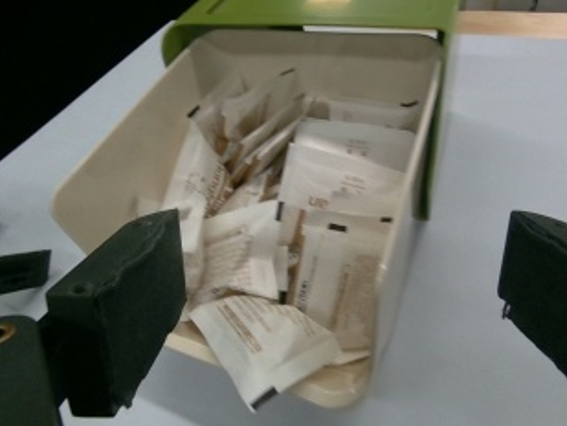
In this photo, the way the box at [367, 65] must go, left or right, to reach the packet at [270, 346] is left.
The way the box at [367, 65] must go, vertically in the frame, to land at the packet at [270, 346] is down.
